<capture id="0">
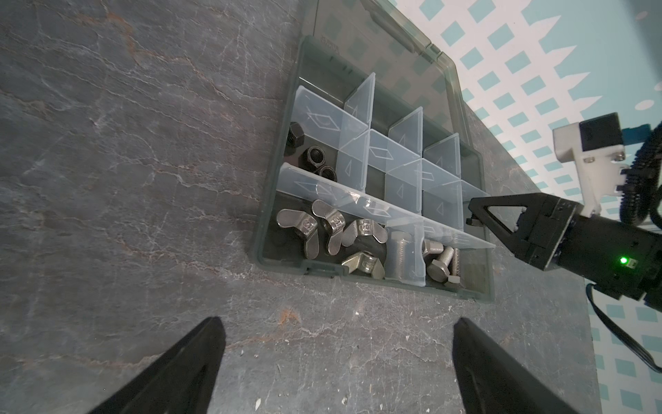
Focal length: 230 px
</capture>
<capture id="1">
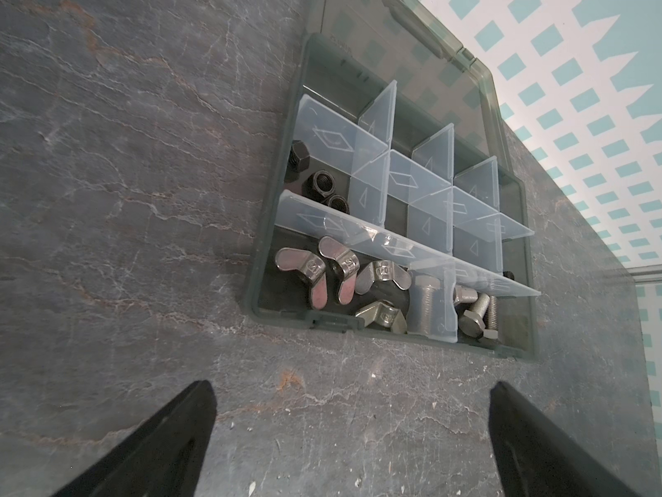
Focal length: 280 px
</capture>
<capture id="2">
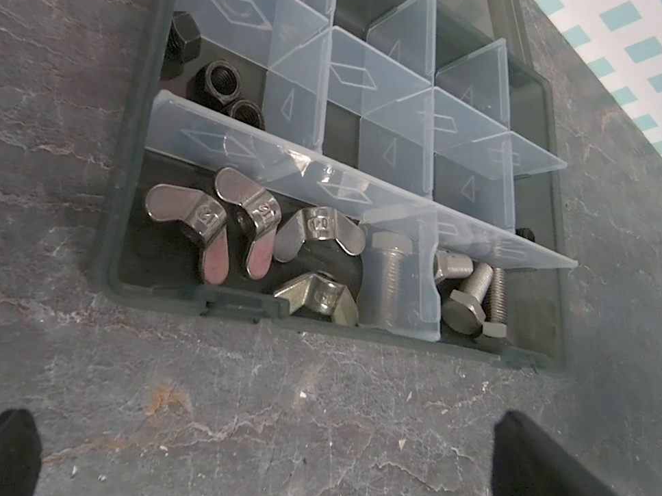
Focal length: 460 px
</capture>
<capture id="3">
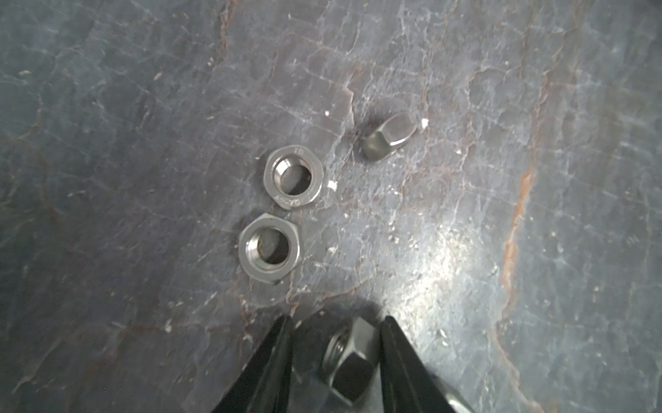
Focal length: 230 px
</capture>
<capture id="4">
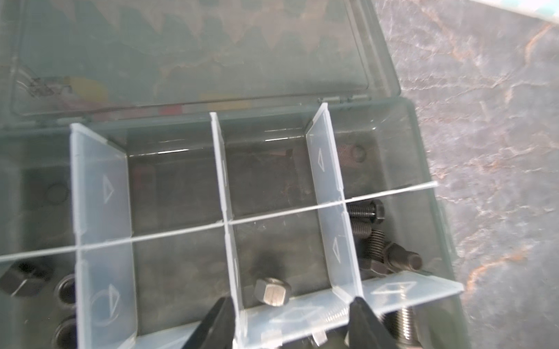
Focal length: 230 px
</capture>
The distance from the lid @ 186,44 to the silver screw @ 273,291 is 20.5 cm.
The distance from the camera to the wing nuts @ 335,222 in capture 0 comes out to 22.3 cm.
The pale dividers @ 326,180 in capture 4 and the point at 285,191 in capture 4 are 4.4 cm apart.
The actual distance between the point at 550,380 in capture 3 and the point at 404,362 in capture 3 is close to 8.8 cm.
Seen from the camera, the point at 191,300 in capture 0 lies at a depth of 16.7 cm.
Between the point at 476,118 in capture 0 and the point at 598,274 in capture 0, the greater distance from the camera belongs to the point at 476,118 in capture 0.
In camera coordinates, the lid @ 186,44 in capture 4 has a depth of 21.0 cm.
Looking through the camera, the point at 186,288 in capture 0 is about 16.7 cm away.
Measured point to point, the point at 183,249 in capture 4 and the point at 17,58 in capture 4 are 17.7 cm apart.
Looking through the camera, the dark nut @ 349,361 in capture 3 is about 7.6 cm away.
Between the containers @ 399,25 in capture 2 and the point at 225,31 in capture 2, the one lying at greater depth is the containers @ 399,25 in capture 2.
